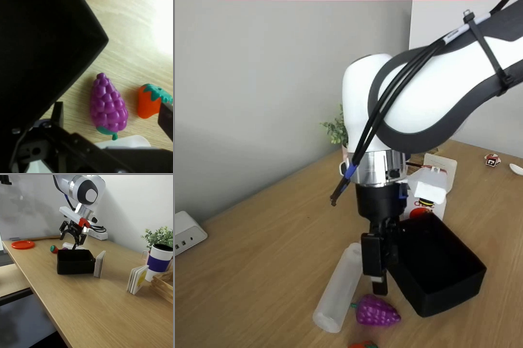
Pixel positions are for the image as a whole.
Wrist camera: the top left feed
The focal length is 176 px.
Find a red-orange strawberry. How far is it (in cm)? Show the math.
Location: (146, 105)
Edges: (137, 107), (164, 90)
Span in pixels = √((164 − 137)² + (107 − 90)²) = 32 px
Actual span ≈ 4.4 cm
Distance = focal length × actual span ÷ span in pixels = 176 × 4.4 ÷ 32 = 24.2 cm
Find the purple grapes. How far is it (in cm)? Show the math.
Location: (110, 108)
Edges: (93, 84), (119, 131)
Span in pixels = √((119 − 93)² + (131 − 84)²) = 54 px
Actual span ≈ 6.5 cm
Distance = focal length × actual span ÷ span in pixels = 176 × 6.5 ÷ 54 = 21.2 cm
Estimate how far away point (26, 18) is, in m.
0.192
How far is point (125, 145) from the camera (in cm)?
24.9
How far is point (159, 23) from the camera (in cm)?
26.1
